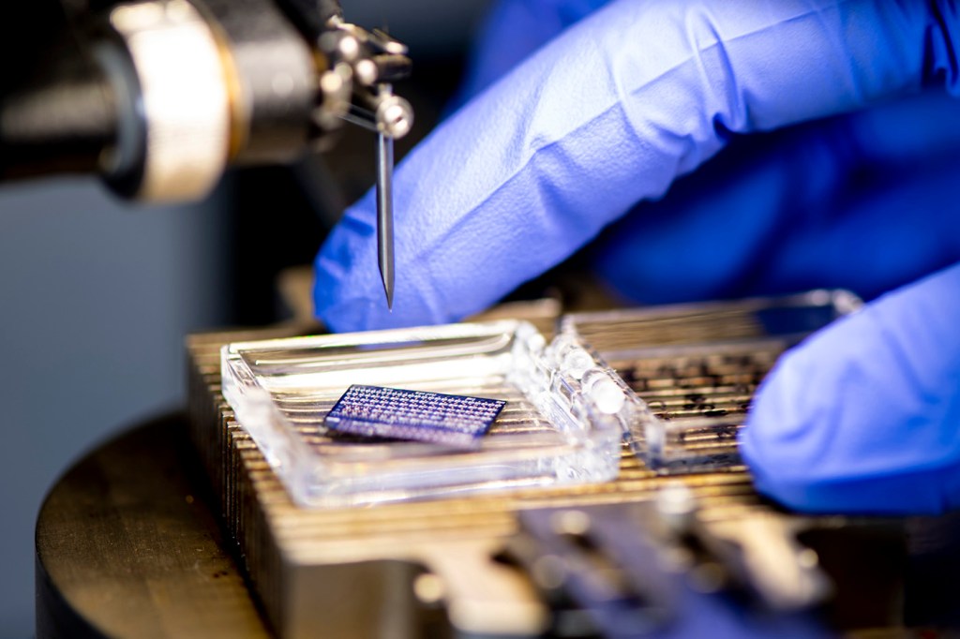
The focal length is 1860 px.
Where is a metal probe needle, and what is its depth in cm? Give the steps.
Location: (384, 212)
Edges: (382, 133), (388, 308)
Size in pixels = sqrt((388 - 382)^2 + (308 - 133)^2) = 175 px
True size: about 2.0 cm
Depth = focal length * true size / size in pixels = 1860 * 2.0 / 175 = 21.3 cm
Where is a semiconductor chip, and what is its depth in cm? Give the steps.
Location: (413, 414)
Edges: (331, 410), (494, 418)
Size in pixels = sqrt((494 - 331)^2 + (418 - 410)^2) = 163 px
True size: about 1.9 cm
Depth = focal length * true size / size in pixels = 1860 * 1.9 / 163 = 21.7 cm
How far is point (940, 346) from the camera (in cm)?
20.5
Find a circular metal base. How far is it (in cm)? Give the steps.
Location: (138, 547)
Edges: (86, 454), (187, 635)
Size in pixels = sqrt((187 - 86)^2 + (635 - 454)^2) = 207 px
True size: about 2.4 cm
Depth = focal length * true size / size in pixels = 1860 * 2.4 / 207 = 21.6 cm
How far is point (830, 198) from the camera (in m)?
0.269
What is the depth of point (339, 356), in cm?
23.3
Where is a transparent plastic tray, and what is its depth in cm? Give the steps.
Location: (446, 361)
Edges: (228, 401), (639, 412)
Size in pixels = sqrt((639 - 228)^2 + (412 - 401)^2) = 411 px
True size: about 4.8 cm
Depth = focal length * true size / size in pixels = 1860 * 4.8 / 411 = 21.7 cm
